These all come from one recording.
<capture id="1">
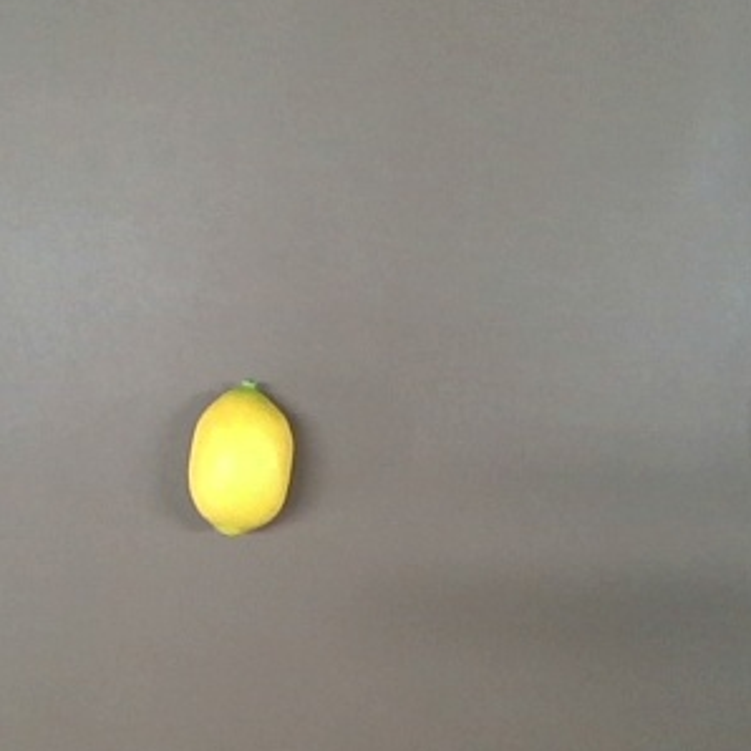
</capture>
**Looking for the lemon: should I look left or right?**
left

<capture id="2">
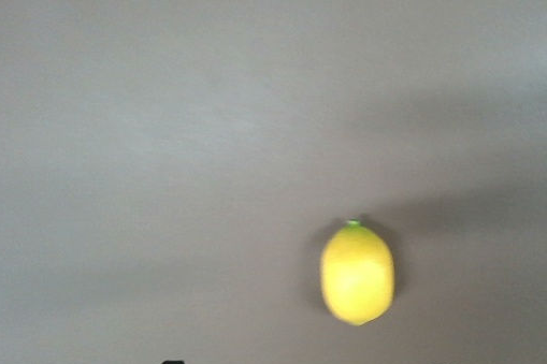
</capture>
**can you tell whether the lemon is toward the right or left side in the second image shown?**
right

